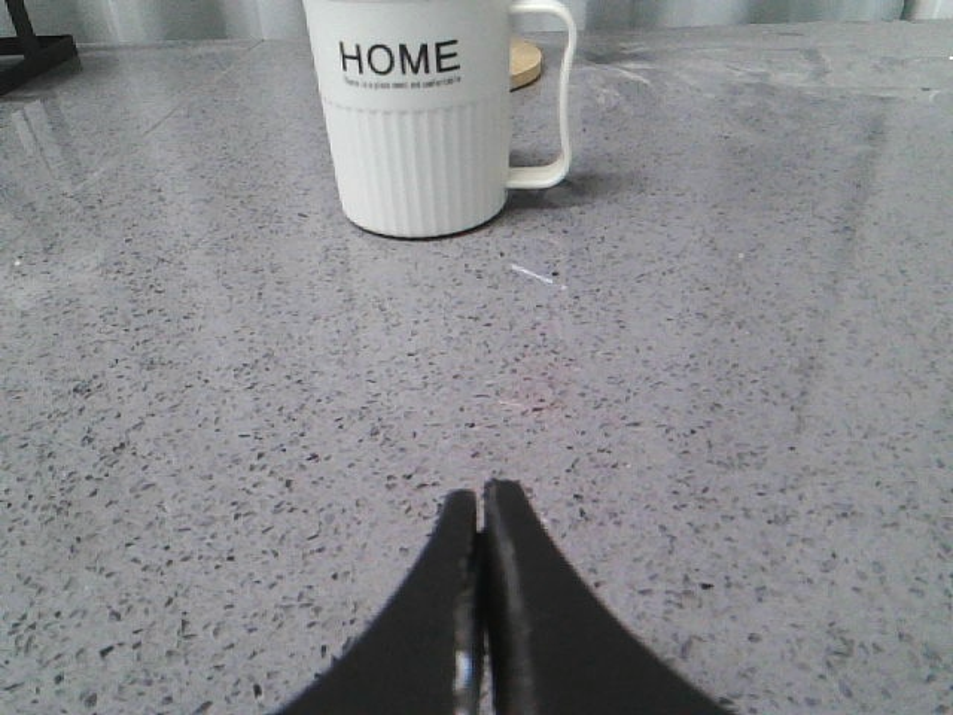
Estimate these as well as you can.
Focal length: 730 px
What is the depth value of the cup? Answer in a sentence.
Judging by eye, the cup is 10.7 in from the camera.
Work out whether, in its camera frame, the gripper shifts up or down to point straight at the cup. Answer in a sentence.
To line up on the cup, the camera view shows the gripper should go up.
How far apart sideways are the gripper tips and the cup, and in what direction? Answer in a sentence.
The lateral offset of the cup from the gripper fingertips is 1.1 in to the left.
